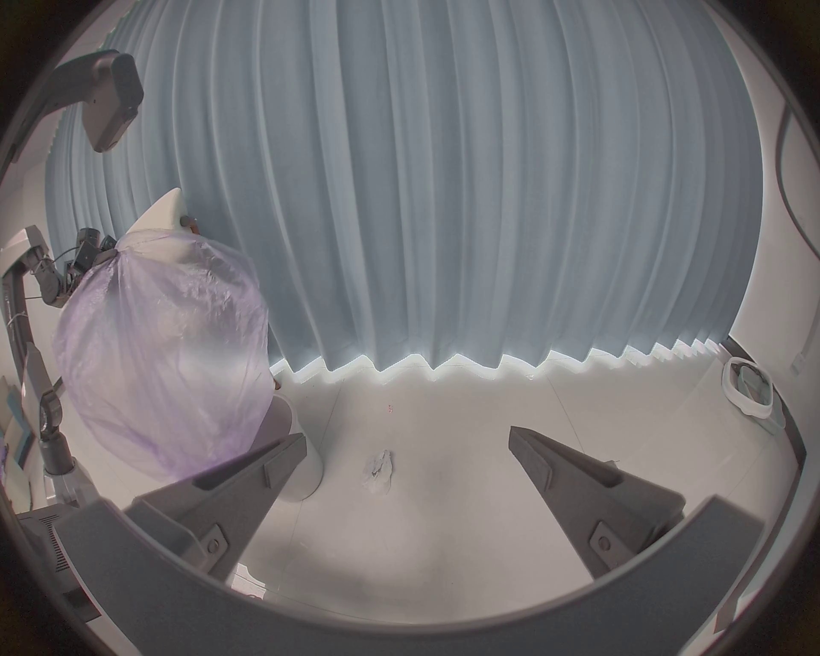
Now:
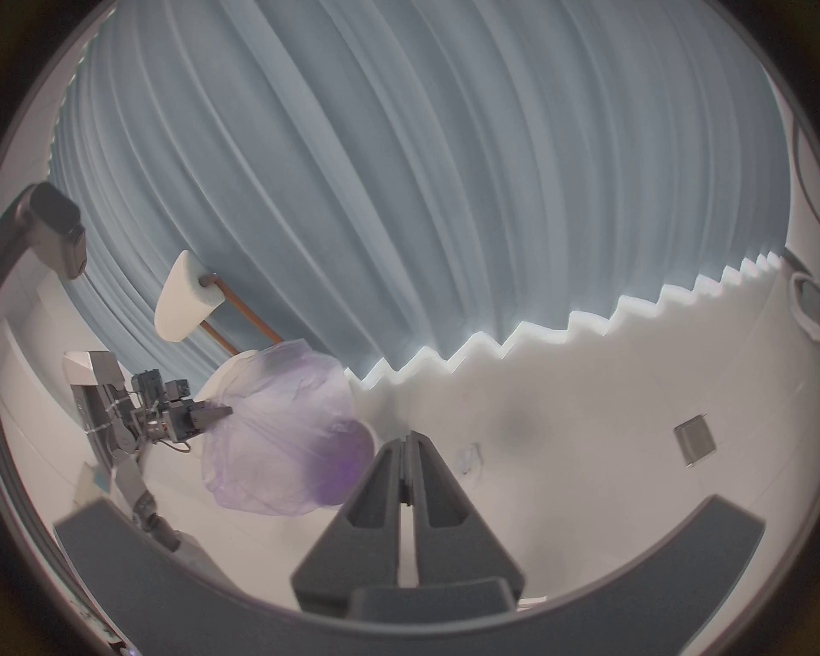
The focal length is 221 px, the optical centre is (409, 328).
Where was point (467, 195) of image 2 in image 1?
[436, 225]
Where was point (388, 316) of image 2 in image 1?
[337, 315]
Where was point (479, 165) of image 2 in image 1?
[454, 205]
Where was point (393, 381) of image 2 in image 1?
[325, 379]
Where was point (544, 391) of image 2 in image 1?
[464, 416]
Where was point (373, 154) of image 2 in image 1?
[371, 167]
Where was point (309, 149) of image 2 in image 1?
[321, 143]
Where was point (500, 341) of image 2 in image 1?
[433, 365]
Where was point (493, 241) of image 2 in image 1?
[448, 272]
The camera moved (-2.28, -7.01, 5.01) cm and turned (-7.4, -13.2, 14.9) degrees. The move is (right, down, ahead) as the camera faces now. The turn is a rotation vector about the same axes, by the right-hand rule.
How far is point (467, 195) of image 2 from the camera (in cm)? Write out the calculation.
Match in image 1: (436, 225)
Lens distortion: too large to triangulate
Depth by eye ~ 47.7 cm
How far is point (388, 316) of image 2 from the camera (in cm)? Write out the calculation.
Match in image 1: (337, 315)
Lens distortion: small
With the camera's turn undone = (337, 315) rotated by (7.4, 13.2, -14.9) degrees = (385, 299)
Parallax in y = 299 - 316 = -17 px
Pixels from centre = 299 - 328 = -29 px
Depth = (focal length * move down - pixels from centre * move ahead) / parallax = (221 * (-7.01) - (-29) * 5.01) / (-17) = (-1549.21 - (-145.29)) / (-17) = -1403.92 / (-17) = 82.6 cm
